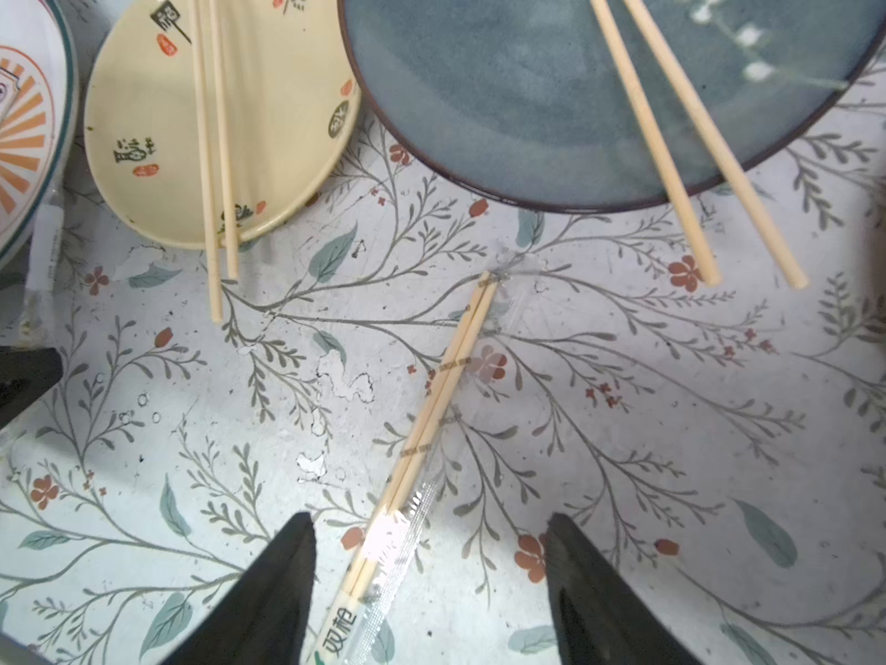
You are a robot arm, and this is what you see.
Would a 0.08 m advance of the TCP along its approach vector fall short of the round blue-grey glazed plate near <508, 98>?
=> Yes
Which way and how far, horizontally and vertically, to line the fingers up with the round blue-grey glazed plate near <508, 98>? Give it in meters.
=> Right by 0.033 m, up by 0.098 m
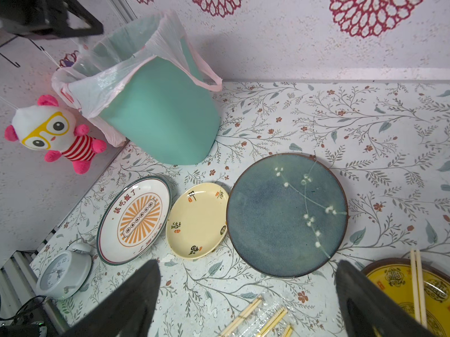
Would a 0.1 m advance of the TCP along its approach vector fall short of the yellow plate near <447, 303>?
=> No
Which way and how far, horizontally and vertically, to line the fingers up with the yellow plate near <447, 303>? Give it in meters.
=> Right by 0.245 m, down by 0.159 m
